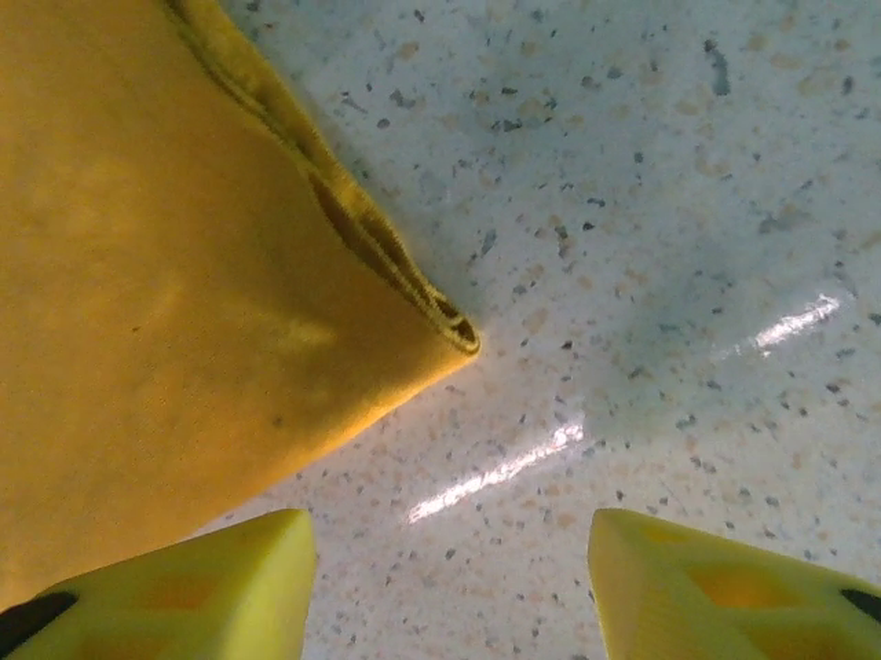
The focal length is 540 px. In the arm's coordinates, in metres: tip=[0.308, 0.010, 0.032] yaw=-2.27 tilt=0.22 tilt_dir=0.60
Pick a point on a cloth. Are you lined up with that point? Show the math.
Cloth: at (215, 312)
Where the gripper would land: (472, 457)
Error right in the image ≈ -0.054 m
Error up in the image ≈ 0.029 m
Image right, in the arm's axes = (cos(yaw), sin(yaw)) = (cos(-2.27), sin(-2.27)) = (-0.644, -0.765)
Image up, in the arm's axes = (-sin(yaw), cos(yaw)) = (0.765, -0.644)
Move = error right × image right + error up × image up = -0.054 × (-0.644, -0.765) + 0.029 × (0.765, -0.644) = (0.057, 0.023) m
New position = tip + move = (0.308, 0.010) + (0.057, 0.023) = (0.365, 0.033) m
Distance to move = √(0.057² + 0.023²) = 0.061 m
Lined up (within 0.02 m)? 0.061 ≥ 0.02, so no
